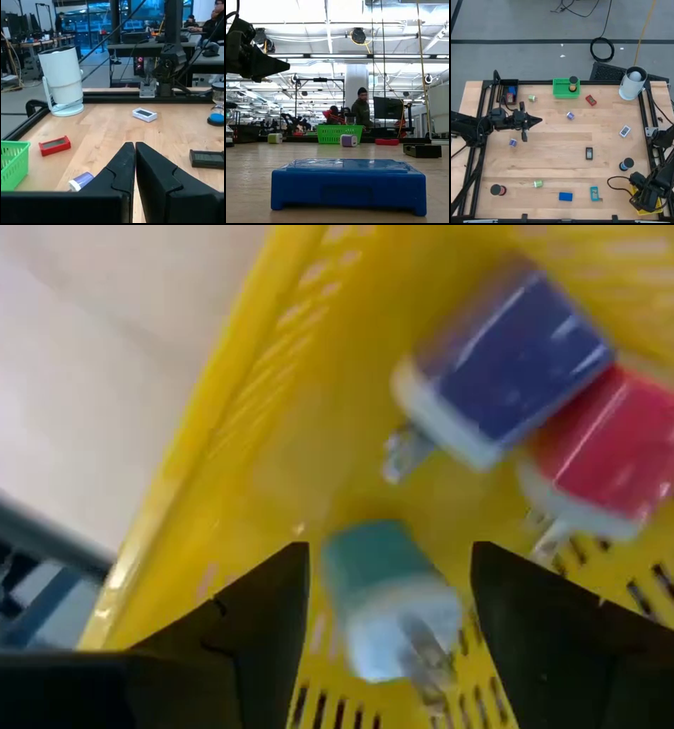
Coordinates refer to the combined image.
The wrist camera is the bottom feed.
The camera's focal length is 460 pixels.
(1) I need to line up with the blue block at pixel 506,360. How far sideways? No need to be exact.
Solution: Right by 17mm.
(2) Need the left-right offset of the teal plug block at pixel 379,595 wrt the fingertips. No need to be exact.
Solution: Left by 2mm.
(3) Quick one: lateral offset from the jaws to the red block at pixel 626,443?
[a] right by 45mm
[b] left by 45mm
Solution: a
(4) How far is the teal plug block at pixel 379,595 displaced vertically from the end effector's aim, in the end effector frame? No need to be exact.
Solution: Down by 10mm.
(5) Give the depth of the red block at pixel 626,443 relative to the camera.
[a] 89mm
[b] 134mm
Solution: a
